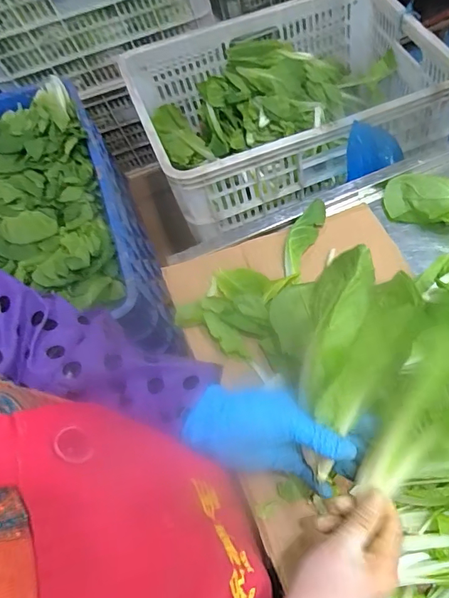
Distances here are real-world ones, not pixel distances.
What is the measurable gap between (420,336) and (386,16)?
0.879 m

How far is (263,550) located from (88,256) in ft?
1.947

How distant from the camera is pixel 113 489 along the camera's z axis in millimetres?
225

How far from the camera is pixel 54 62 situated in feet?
3.994

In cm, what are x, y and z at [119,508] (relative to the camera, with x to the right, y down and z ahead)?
(-4.6, 10.3, 22.0)

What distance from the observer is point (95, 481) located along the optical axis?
222 mm

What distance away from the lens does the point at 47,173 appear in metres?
0.926

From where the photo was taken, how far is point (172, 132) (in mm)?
1095

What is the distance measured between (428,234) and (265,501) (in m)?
0.387

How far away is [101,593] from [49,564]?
0.025m

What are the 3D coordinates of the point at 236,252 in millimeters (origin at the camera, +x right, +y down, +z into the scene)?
(27, -56, 573)

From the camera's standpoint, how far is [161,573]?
212mm

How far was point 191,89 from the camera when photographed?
1.069 m

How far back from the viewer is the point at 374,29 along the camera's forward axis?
1.021m

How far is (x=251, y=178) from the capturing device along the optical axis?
0.823 metres

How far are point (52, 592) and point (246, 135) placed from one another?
97.8 centimetres

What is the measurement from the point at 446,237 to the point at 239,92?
2.237ft

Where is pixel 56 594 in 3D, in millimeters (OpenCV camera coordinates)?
(-63, 121, 187)
